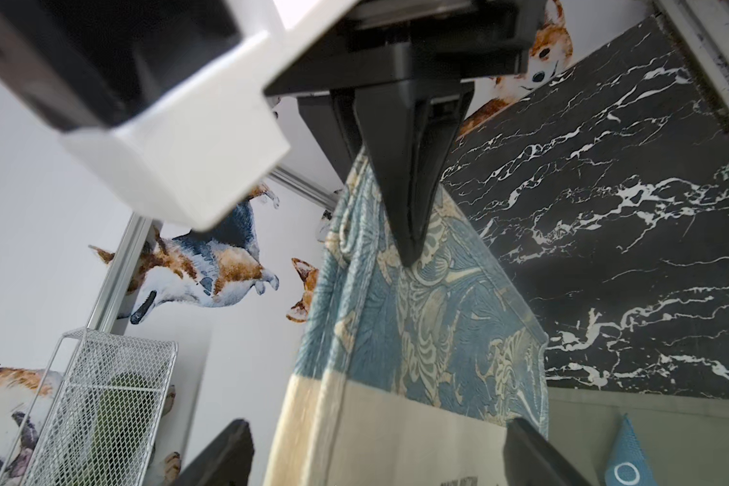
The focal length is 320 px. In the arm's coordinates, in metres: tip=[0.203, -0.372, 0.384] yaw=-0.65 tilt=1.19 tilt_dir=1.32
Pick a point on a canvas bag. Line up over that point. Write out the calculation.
Canvas bag: at (409, 361)
Where the gripper would land: (637, 455)
Gap right in the image ≈ -0.010 m
Gap up in the image ≈ 0.026 m
Image right, in the arm's axes = (cos(yaw), sin(yaw)) = (cos(-0.65), sin(-0.65)) = (0.796, -0.605)
Image up, in the arm's axes = (-sin(yaw), cos(yaw)) = (0.605, 0.796)
Move = gap right × image right + gap up × image up = -0.010 × (0.796, -0.605) + 0.026 × (0.605, 0.796) = (0.008, 0.027) m
New position = tip + move = (0.203, -0.372) + (0.008, 0.027) = (0.211, -0.345) m
Length of the move = √(0.008² + 0.027²) = 0.028 m
Lined up already (within 0.02 m)? 0.028 ≥ 0.02, so no
